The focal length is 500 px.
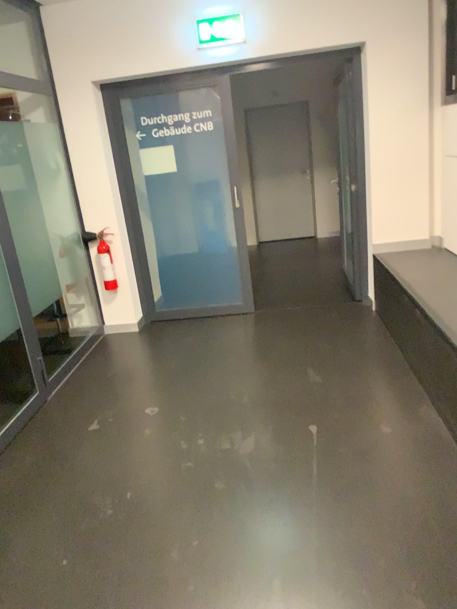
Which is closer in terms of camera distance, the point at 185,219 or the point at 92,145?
the point at 92,145

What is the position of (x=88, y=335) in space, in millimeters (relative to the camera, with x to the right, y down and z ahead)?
(-1199, 324, 4336)

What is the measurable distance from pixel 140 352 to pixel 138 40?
2.37 meters

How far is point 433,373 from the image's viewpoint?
2748mm

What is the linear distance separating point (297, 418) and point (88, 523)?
1190 millimetres

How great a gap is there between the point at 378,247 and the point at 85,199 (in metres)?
2.42

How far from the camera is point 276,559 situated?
1.84m

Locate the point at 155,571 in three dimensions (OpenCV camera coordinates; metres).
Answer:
(-0.27, 1.01, 1.86)

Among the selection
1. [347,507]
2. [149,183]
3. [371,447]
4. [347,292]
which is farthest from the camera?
[347,292]

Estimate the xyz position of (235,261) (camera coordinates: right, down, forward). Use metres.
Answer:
(0.07, -0.32, 4.42)

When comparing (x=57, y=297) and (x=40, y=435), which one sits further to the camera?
(x=57, y=297)

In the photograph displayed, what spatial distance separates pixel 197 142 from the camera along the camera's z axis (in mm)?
4168

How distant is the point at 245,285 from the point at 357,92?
1.80m

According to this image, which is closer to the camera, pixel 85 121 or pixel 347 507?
pixel 347 507

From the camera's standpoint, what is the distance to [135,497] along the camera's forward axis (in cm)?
227

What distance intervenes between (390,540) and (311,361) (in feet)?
5.34

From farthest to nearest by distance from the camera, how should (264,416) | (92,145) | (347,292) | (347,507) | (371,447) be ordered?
(347,292) > (92,145) > (264,416) > (371,447) > (347,507)

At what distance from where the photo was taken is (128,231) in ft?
14.4

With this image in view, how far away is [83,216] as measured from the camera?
13.7 feet

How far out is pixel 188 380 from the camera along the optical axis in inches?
133

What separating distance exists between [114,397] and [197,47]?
2.61 meters

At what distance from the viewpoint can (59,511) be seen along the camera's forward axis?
223 cm

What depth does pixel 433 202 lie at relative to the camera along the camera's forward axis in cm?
393
